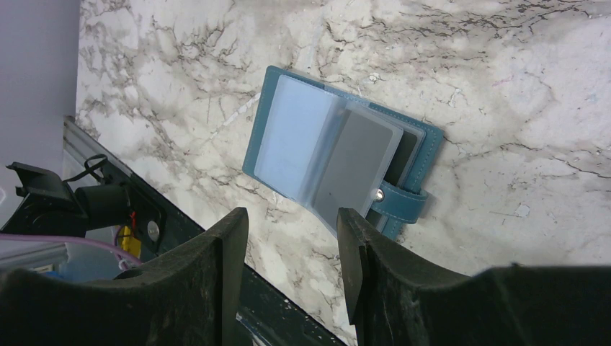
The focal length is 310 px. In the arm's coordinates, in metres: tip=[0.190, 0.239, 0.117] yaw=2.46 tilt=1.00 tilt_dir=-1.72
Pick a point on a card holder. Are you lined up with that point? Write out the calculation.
Card holder: at (340, 153)
Spot straight below the gripper: (365, 196)
Error right in the image ≈ -0.027 m
Error up in the image ≈ 0.030 m
Image right, in the arm's axes = (cos(yaw), sin(yaw)) = (cos(2.46), sin(2.46)) = (-0.777, 0.630)
Image up, in the arm's axes = (-sin(yaw), cos(yaw)) = (-0.630, -0.777)
Move = error right * image right + error up * image up = -0.027 * (-0.777, 0.630) + 0.030 * (-0.630, -0.777) = (0.002, -0.040) m
Target = tip + move = (0.190, 0.239) + (0.002, -0.040) = (0.192, 0.199) m
Distance to move = sqrt(0.002^2 + (-0.040)^2) = 0.040 m
Lined up (within 0.02 m)? 0.040 >= 0.02, so no
